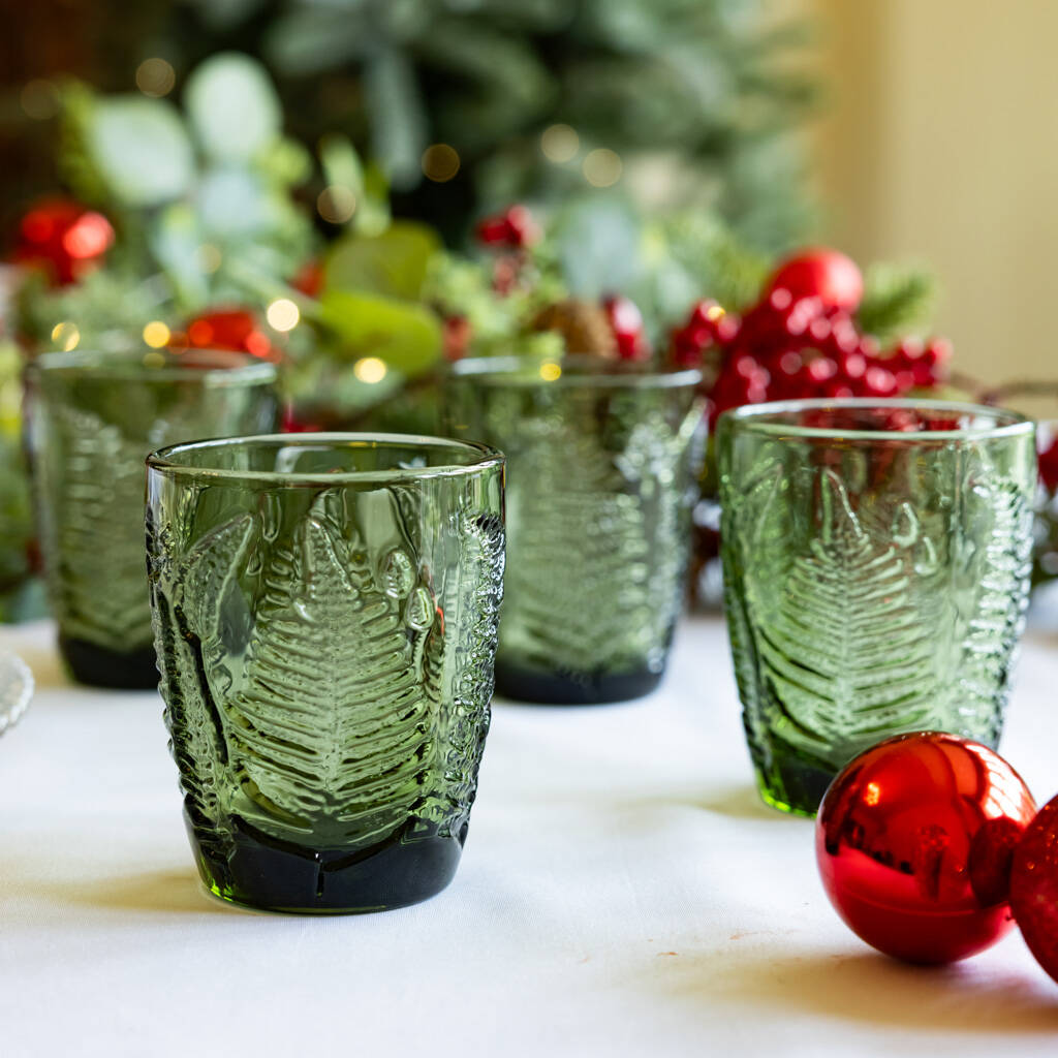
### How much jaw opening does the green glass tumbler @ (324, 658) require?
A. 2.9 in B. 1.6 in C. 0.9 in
A

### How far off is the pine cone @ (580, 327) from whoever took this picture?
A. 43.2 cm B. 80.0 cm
B

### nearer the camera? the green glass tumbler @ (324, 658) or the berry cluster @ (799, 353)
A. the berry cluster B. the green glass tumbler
B

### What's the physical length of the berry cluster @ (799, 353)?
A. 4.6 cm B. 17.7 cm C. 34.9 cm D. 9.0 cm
D

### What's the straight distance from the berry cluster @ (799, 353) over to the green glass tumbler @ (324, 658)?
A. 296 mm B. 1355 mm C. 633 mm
A

